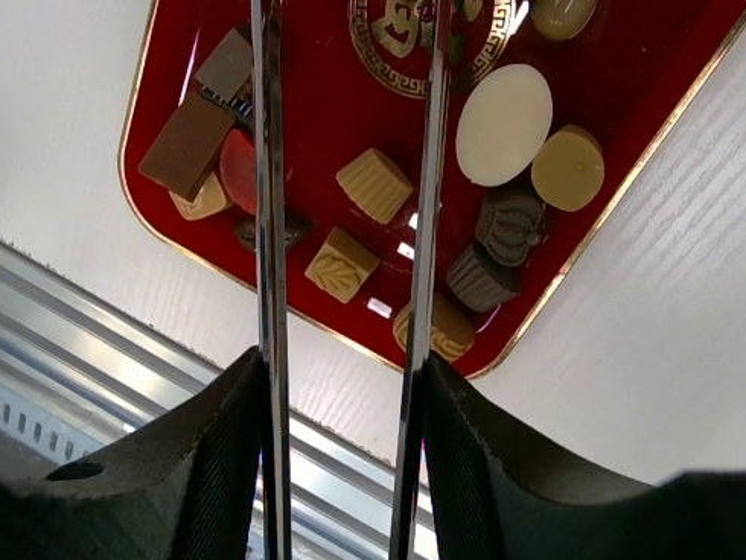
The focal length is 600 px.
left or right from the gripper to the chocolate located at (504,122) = Right.
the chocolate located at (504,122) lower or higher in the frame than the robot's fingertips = Higher.
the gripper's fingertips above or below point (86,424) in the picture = Above.
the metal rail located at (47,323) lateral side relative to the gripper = Left.
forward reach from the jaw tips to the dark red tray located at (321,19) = 12 centimeters.
